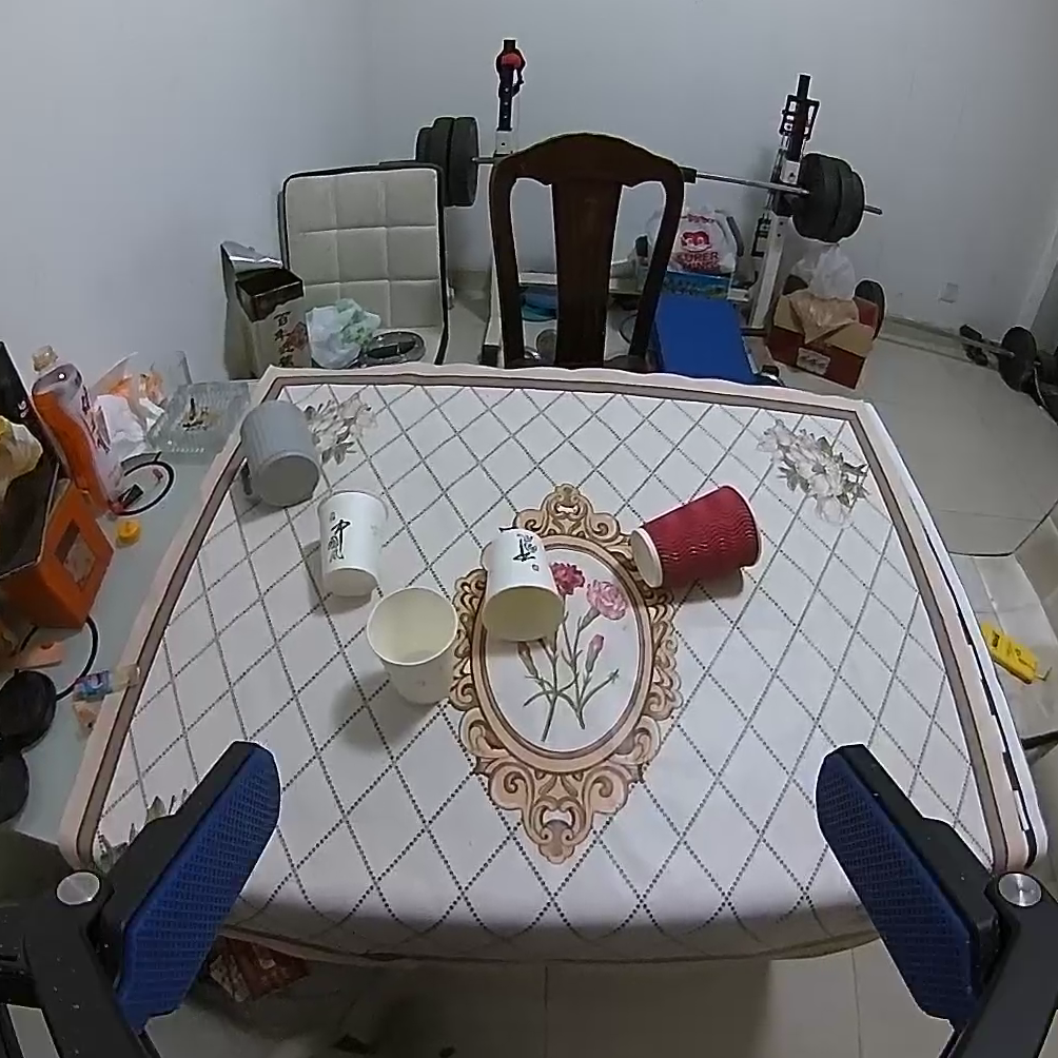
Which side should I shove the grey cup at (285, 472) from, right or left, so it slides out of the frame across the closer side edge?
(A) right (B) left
(A) right

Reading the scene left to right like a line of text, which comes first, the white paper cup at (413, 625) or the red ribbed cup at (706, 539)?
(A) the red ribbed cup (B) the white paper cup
(B) the white paper cup

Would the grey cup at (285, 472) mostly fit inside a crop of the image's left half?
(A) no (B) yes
(B) yes

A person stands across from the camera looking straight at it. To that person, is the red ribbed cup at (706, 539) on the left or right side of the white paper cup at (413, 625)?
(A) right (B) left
(B) left

